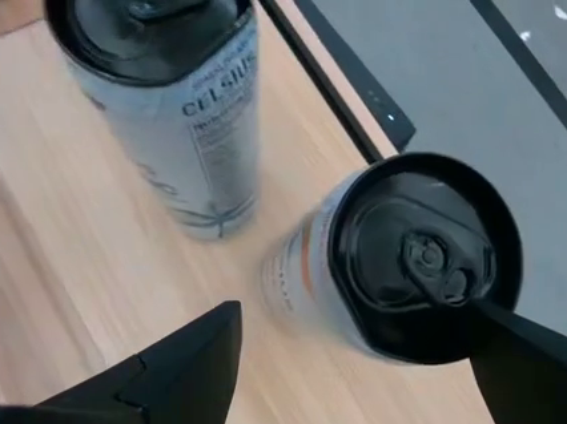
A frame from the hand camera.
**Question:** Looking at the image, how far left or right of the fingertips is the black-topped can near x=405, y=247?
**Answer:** Right: 1.1 cm.

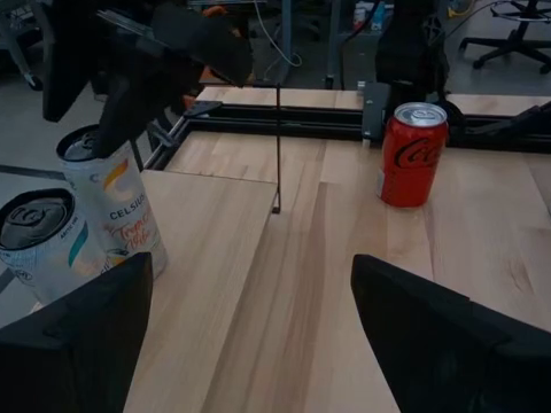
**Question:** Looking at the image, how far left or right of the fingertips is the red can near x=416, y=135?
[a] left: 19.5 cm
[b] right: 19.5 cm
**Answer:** [b] right: 19.5 cm

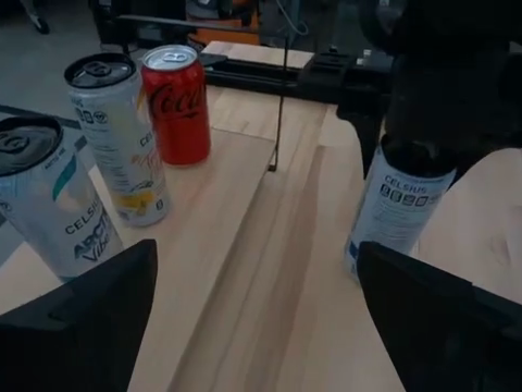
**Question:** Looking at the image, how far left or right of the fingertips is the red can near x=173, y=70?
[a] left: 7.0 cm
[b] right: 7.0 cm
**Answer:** [a] left: 7.0 cm

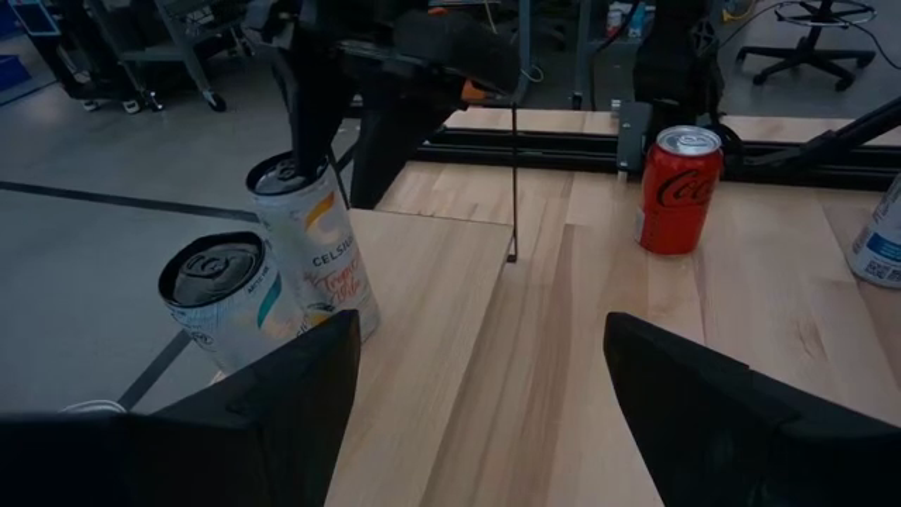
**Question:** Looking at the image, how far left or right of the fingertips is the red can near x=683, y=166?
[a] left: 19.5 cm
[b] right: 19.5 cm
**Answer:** [b] right: 19.5 cm

